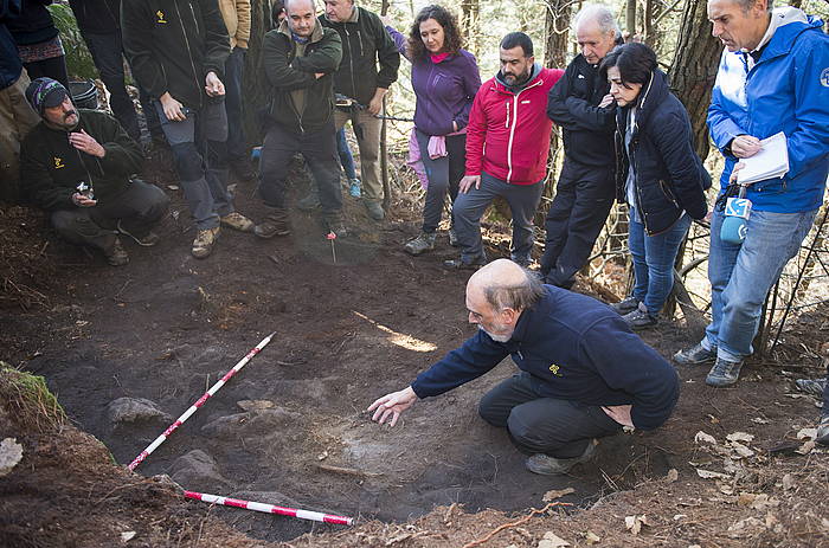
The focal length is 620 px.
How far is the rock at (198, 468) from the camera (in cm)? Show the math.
Endpoints: (168, 473), (220, 473)
Real size: about 29.0 cm
Apparent size = 220 - 168 = 52 px
Distance from the camera = focal length * real size / apparent size = 620 * 29.0 / 52 = 345.8 cm
